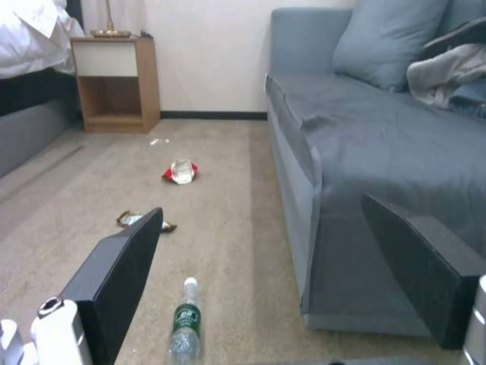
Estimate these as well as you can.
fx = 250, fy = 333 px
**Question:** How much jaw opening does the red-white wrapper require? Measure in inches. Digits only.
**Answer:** 4.4

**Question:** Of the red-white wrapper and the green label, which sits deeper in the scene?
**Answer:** red-white wrapper

